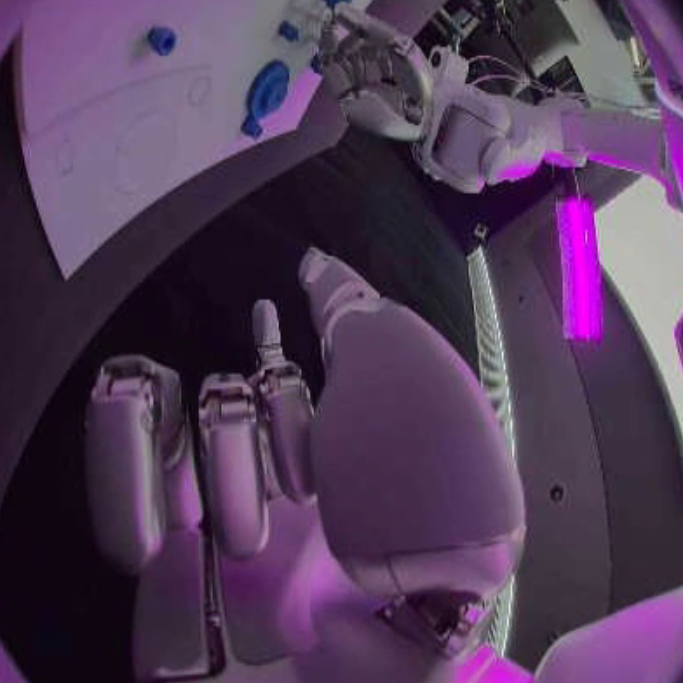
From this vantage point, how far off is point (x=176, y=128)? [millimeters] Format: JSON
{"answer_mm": 137}

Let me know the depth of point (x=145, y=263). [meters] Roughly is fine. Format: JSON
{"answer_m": 0.22}

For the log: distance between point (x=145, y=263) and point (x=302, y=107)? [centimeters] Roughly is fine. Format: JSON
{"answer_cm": 30}

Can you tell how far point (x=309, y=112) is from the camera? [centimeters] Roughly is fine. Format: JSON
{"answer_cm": 36}

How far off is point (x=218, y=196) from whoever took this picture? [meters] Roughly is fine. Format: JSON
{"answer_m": 0.30}

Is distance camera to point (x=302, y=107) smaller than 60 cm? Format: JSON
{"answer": true}

